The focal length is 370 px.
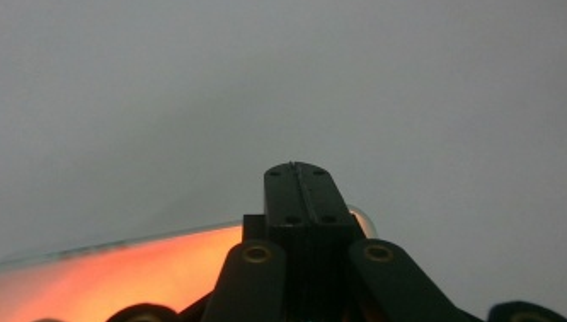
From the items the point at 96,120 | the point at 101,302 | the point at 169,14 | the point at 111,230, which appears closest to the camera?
the point at 101,302

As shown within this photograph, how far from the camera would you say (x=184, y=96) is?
0.18 meters

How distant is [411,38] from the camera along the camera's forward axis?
20.7cm

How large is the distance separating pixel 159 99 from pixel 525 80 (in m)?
0.18

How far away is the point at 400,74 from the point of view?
0.19 meters

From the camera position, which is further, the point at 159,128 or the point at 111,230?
the point at 159,128

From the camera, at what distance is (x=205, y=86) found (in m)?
0.18

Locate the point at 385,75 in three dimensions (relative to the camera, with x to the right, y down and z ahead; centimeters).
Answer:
(5.2, -4.3, 19.2)

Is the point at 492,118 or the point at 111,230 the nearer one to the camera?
the point at 111,230

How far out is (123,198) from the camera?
14.9cm

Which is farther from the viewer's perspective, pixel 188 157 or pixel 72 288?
pixel 188 157

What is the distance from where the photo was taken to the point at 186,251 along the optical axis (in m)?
0.14

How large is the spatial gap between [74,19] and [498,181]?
228 millimetres

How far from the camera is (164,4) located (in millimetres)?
208

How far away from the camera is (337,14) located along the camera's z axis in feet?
0.70

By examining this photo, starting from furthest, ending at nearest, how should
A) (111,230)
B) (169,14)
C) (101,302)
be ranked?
(169,14) > (111,230) > (101,302)

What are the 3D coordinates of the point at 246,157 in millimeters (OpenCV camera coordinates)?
(-17, -1, 162)

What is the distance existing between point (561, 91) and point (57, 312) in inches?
9.66

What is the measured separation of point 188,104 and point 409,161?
105 mm

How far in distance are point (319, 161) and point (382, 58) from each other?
72mm

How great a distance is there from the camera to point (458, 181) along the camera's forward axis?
16.4cm

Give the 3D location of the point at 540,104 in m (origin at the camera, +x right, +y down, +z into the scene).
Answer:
(0.127, -0.028, 0.189)

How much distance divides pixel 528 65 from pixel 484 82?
30mm
